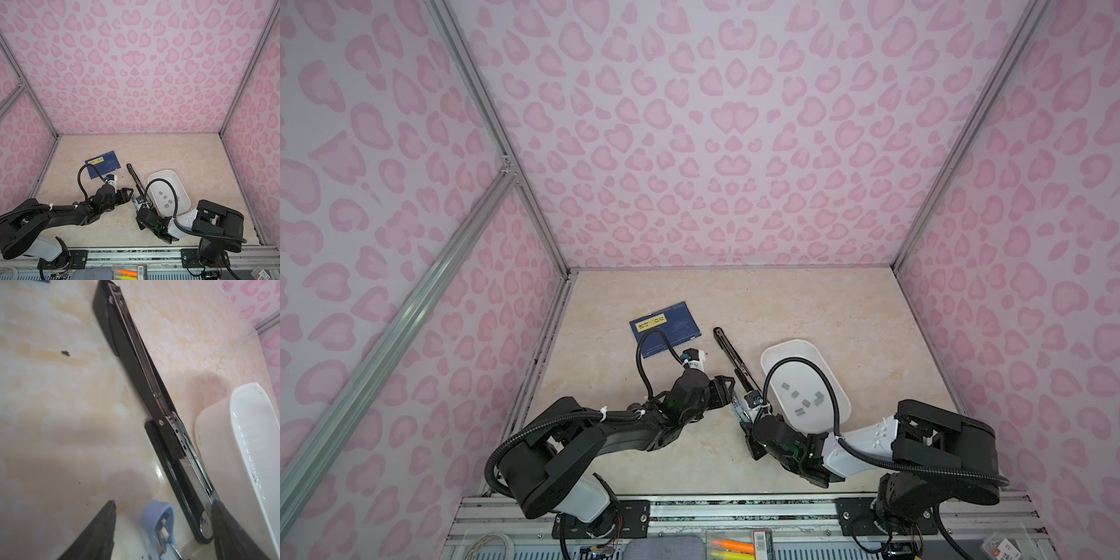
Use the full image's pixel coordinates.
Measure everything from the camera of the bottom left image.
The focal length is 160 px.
1. How far does the TCP still need to travel forward to reach the level of the tray at column 259, row 450? Use meters. Roughly is fine. Number only.
0.17
2. Is the tray at column 259, row 450 left or right of the robot hand?
right
